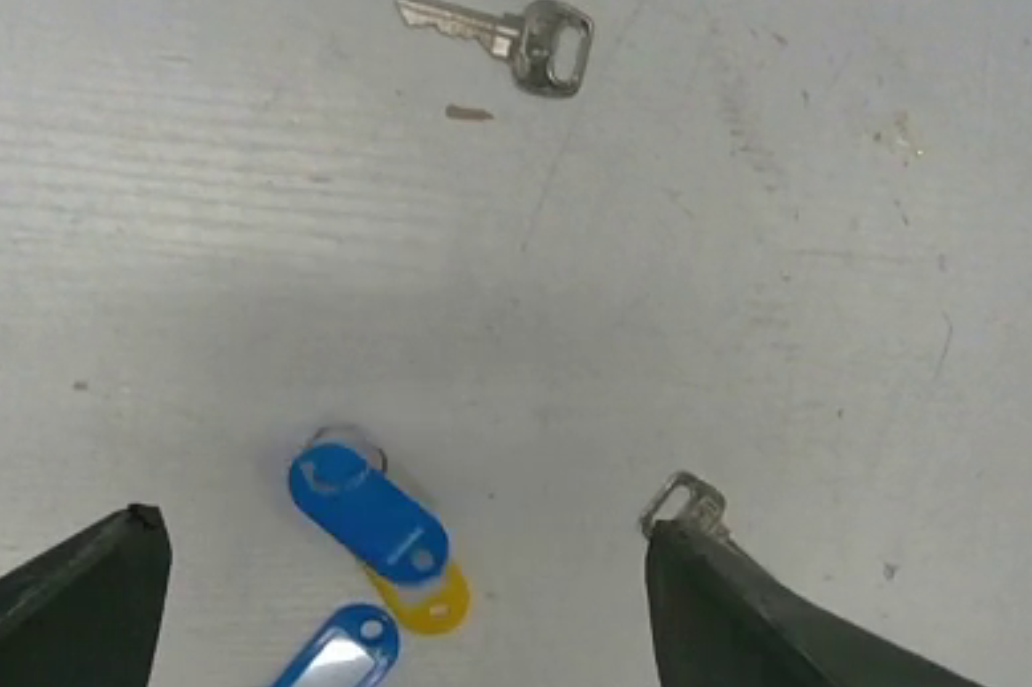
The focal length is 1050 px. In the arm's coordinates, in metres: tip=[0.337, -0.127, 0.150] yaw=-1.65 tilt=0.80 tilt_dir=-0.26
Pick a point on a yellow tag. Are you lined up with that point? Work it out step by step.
Yellow tag: at (428, 606)
Spot straight below the gripper: (333, 432)
Gap right in the image ≈ 0.026 m
Gap up in the image ≈ -0.049 m
Image right, in the arm's axes = (cos(yaw), sin(yaw)) = (cos(-1.65), sin(-1.65)) = (-0.079, -0.997)
Image up, in the arm's axes = (-sin(yaw), cos(yaw)) = (0.997, -0.079)
Move = gap right × image right + gap up × image up = 0.026 × (-0.079, -0.997) + (-0.049) × (0.997, -0.079) = (-0.051, -0.022) m
Goal = tip + move = (0.337, -0.127) + (-0.051, -0.022) = (0.286, -0.149) m
Distance to move = √((-0.051)² + (-0.022)²) = 0.056 m
Lined up (within 0.02 m)? 0.056 ≥ 0.02, so no
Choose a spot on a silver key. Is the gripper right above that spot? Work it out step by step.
Silver key: at (500, 30)
Spot straight below the gripper: (333, 432)
Gap right in the image ≈ 0.044 m
Gap up in the image ≈ 0.107 m
Image right, in the arm's axes = (cos(yaw), sin(yaw)) = (cos(-1.65), sin(-1.65)) = (-0.079, -0.997)
Image up, in the arm's axes = (-sin(yaw), cos(yaw)) = (0.997, -0.079)
Move = gap right × image right + gap up × image up = 0.044 × (-0.079, -0.997) + 0.107 × (0.997, -0.079) = (0.103, -0.052) m
Goal = tip + move = (0.337, -0.127) + (0.103, -0.052) = (0.440, -0.179) m
Distance to move = √(0.103² + (-0.052)²) = 0.115 m
Lined up (within 0.02 m)? 0.115 ≥ 0.02, so no
